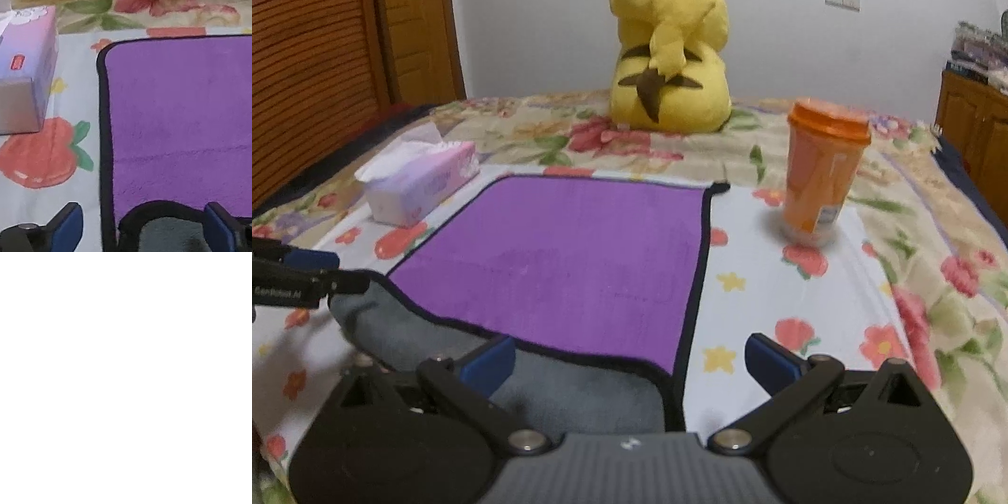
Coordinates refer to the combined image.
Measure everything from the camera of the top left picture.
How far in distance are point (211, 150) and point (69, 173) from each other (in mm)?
108

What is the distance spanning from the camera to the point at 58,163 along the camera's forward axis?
0.25 metres

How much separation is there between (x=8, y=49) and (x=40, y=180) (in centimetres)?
11.5

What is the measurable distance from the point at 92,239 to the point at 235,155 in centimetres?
12.3

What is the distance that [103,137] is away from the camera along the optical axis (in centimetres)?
27.1

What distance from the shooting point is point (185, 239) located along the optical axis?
0.540ft

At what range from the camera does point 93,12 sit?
0.52m

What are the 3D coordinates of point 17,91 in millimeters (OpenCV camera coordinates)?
(-84, -26, 256)

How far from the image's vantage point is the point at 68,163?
10.03 inches

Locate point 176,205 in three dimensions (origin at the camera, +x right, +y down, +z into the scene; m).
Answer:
(0.028, 0.044, 0.184)

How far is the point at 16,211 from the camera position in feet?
0.72

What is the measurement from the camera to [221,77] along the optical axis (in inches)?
12.97

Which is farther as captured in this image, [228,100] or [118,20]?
[118,20]

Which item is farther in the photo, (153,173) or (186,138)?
(186,138)

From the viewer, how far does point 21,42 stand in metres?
0.29

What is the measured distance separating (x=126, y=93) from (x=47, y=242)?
225 mm

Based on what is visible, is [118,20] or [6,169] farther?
[118,20]
